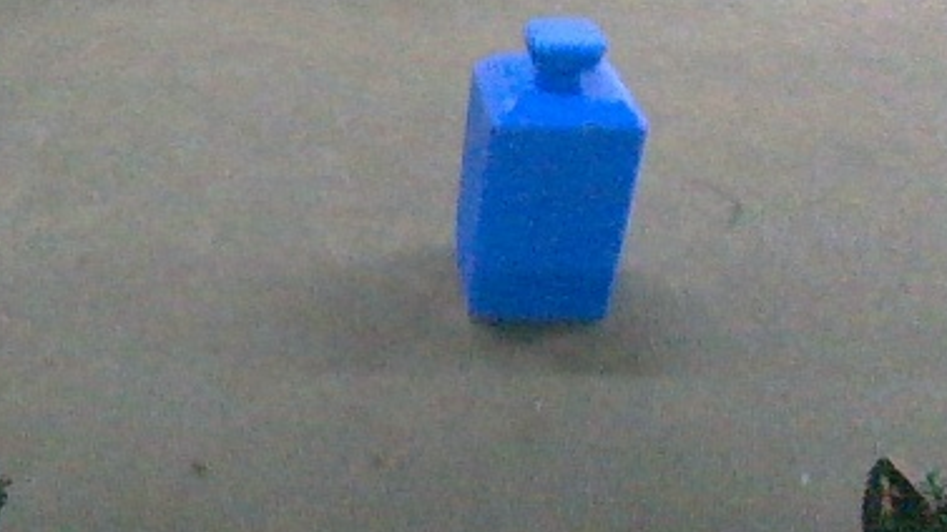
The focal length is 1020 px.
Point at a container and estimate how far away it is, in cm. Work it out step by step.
Pixel: (556, 134)
Endpoints: (534, 321), (568, 19)
Apparent span = √((568 - 534)² + (321 - 19)²) = 304 px
Physical span ≈ 9.5 cm
Depth = focal length × physical span / apparent span = 1020 × 9.5 / 304 = 31.9 cm
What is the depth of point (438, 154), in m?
0.43
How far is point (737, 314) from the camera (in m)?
0.34
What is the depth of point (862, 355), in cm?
32.2
